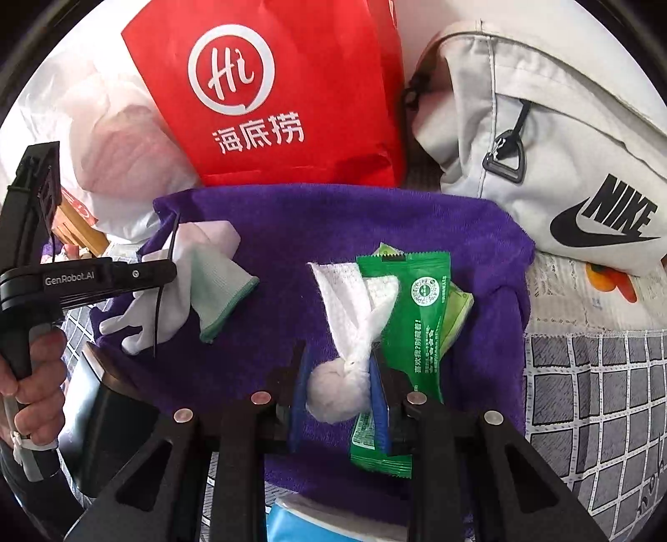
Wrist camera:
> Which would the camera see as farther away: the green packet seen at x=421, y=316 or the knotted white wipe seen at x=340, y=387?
The green packet.
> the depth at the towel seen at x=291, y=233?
22.4 centimeters.
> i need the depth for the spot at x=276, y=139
18.7 centimeters.
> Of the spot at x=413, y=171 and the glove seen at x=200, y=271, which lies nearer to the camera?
The glove seen at x=200, y=271.
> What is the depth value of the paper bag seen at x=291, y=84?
14.0 centimeters.
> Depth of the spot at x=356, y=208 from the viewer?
20.3 centimeters.
